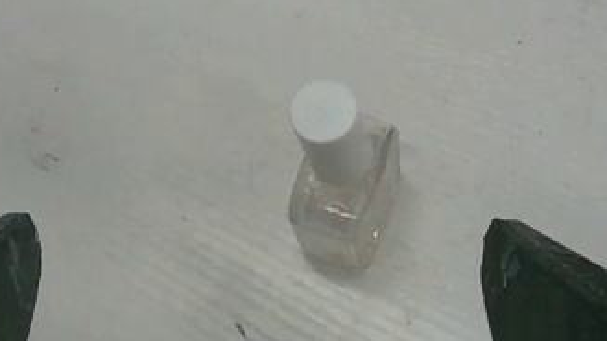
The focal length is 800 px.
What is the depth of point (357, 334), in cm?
22.2
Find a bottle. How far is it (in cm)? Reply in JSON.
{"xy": [349, 172], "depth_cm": 19.2}
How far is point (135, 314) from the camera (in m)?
0.234
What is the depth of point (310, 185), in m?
0.208
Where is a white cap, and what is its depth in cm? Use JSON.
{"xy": [329, 128], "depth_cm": 17.4}
